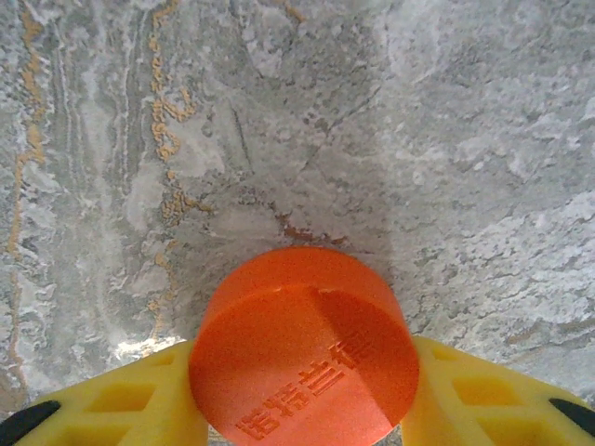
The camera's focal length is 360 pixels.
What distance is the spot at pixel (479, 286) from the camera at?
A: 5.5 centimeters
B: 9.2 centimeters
B: 9.2 centimeters
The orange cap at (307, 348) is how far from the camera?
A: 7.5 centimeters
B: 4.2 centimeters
A: 7.5 centimeters
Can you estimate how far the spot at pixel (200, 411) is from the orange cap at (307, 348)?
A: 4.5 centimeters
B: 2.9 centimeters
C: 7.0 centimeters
B: 2.9 centimeters
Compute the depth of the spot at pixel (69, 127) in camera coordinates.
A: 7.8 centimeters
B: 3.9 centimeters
A: 7.8 centimeters
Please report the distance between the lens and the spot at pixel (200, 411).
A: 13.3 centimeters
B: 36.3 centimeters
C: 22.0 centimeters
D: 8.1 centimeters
D: 8.1 centimeters
